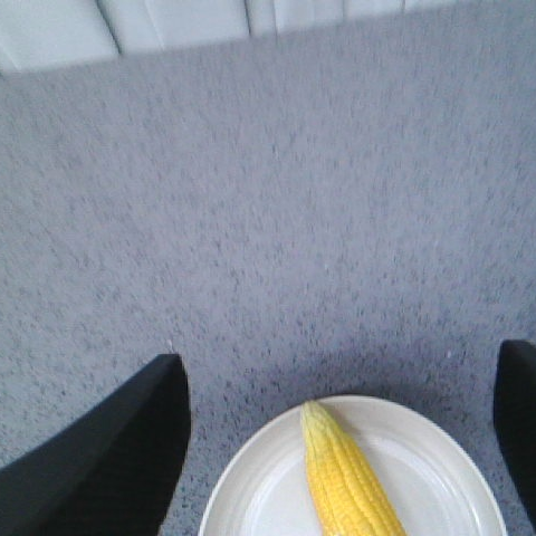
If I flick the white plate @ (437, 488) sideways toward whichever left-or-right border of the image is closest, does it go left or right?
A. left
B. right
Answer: B. right
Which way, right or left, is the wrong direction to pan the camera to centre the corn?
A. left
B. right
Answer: A. left
